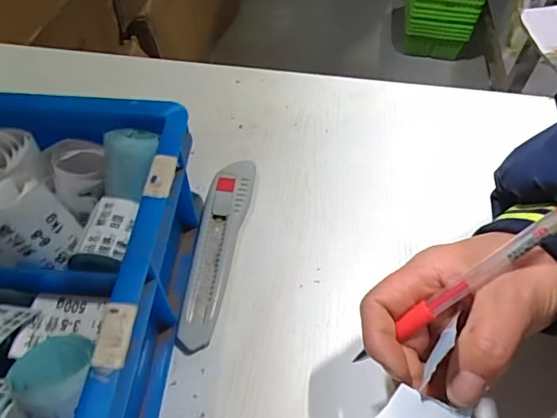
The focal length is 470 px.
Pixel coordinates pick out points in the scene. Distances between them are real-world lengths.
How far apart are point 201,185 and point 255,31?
1539mm

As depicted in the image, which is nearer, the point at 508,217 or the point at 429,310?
the point at 429,310

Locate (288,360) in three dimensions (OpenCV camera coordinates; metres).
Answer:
(0.007, 0.101, 0.315)

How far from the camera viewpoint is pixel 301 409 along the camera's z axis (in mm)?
298

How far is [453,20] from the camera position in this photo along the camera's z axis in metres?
1.43

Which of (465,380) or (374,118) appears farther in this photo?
(374,118)

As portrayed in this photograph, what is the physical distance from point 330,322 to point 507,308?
137 millimetres

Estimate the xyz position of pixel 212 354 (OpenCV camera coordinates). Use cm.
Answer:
(-4.5, 9.8, 31.7)

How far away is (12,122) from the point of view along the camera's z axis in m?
0.31

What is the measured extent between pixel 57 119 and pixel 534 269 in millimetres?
296

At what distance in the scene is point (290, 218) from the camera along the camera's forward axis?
379mm

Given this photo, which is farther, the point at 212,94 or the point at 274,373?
the point at 212,94

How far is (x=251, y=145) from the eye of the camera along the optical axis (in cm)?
41.9

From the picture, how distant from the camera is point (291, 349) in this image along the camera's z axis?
319 millimetres

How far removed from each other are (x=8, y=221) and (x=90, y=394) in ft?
0.36

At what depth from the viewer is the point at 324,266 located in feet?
1.18

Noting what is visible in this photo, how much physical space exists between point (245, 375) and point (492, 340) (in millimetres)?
161

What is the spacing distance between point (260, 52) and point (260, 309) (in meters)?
1.55

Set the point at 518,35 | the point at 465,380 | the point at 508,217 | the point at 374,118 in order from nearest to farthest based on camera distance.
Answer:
the point at 465,380 → the point at 508,217 → the point at 374,118 → the point at 518,35

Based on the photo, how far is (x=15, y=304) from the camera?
284 millimetres

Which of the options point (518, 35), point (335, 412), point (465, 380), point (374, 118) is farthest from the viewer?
point (518, 35)

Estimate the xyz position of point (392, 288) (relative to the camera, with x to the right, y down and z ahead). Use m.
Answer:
(0.061, 0.042, 0.250)

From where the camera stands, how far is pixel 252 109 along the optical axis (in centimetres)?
44.0
